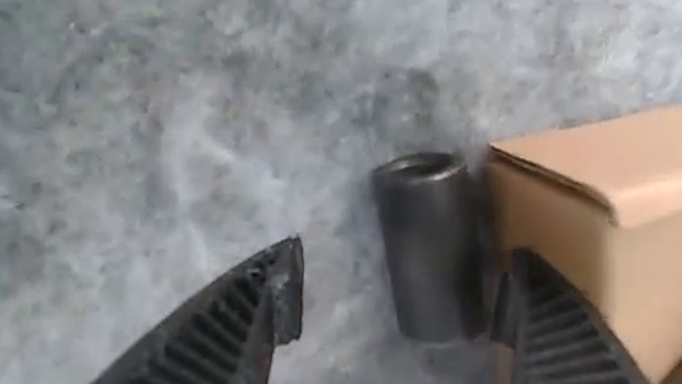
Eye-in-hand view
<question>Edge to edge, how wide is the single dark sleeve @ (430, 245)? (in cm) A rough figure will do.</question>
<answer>2 cm wide.</answer>
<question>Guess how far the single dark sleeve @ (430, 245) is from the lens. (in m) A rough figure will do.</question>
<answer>I'd estimate 0.13 m.</answer>
